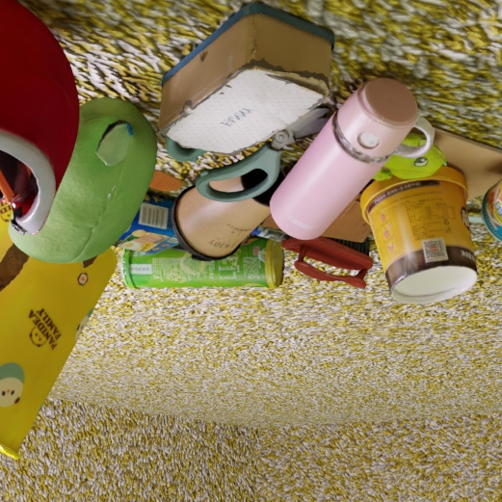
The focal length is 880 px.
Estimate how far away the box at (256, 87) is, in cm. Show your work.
Edges: (177, 143), (318, 25)
True size across the line of sight ~ 15.3 cm
Apparent size = sqrt((318 - 177)**2 + (143 - 25)**2) = 184 px
Depth = focal length * true size / apparent size = 880 * 15.3 / 184 = 73.2 cm
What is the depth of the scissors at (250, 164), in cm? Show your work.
Edges: (166, 148), (331, 113)
True size across the line of sight ~ 16.5 cm
Apparent size = sqrt((331 - 166)**2 + (148 - 113)**2) = 169 px
Depth = focal length * true size / apparent size = 880 * 16.5 / 169 = 85.9 cm
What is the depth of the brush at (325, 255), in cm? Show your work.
Edges: (283, 247), (372, 258)
True size across the line of sight ~ 11.8 cm
Apparent size = sqrt((372 - 283)**2 + (258 - 247)**2) = 90 px
Depth = focal length * true size / apparent size = 880 * 11.8 / 90 = 115.4 cm
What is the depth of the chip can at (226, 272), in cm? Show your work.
Edges: (123, 263), (284, 262)
True size across the line of sight ~ 22.1 cm
Apparent size = sqrt((284 - 123)**2 + (263 - 262)**2) = 161 px
Depth = focal length * true size / apparent size = 880 * 22.1 / 161 = 120.8 cm
